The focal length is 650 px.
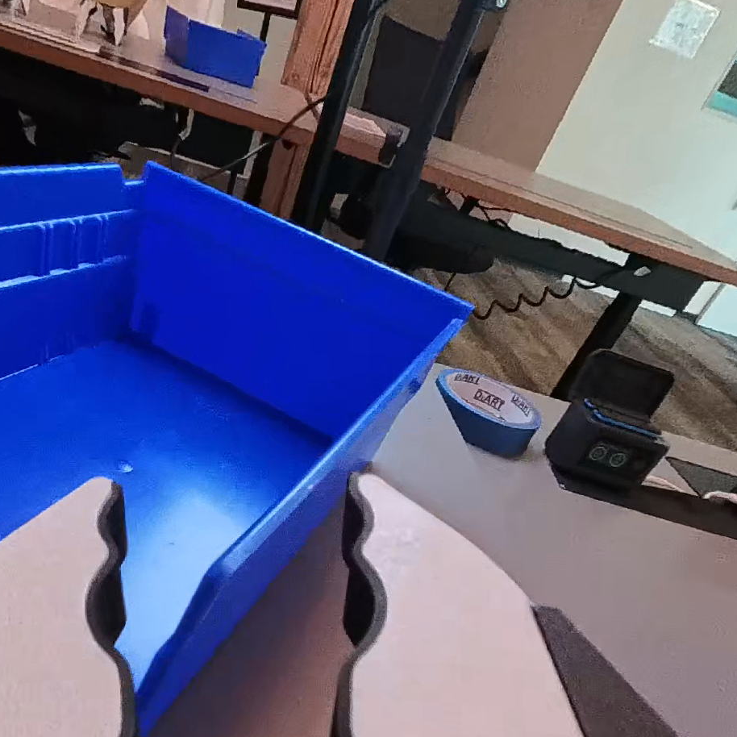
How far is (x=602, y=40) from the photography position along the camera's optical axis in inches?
183.47

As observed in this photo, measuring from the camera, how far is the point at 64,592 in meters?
0.083

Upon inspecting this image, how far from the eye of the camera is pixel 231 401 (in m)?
0.402

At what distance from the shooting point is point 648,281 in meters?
1.971

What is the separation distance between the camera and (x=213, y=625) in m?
0.160

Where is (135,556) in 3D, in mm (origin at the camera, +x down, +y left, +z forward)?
(79, 99, 252)

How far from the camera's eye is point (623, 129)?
195.40 inches

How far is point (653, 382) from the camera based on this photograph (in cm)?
60.7

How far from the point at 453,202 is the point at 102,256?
170.1 cm

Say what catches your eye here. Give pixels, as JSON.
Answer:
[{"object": "blue tape roll", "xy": [489, 413]}]

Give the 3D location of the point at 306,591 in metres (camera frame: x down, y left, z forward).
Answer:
(0.099, 0.028, 0.275)

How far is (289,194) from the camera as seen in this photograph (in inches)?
87.07
